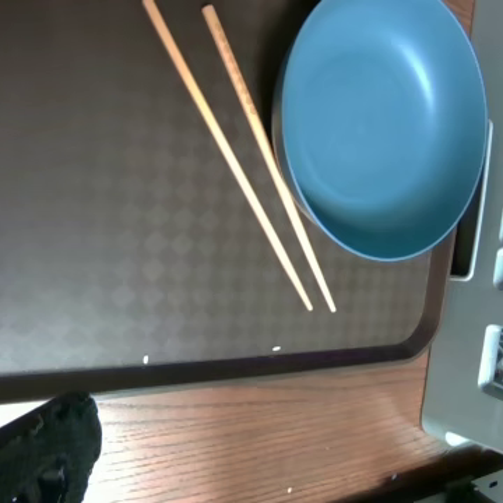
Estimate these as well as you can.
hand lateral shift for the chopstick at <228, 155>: 2.1 in to the left.
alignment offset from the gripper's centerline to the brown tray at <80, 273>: 5.3 in to the left, 2.3 in down.
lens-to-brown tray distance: 10.8 in.
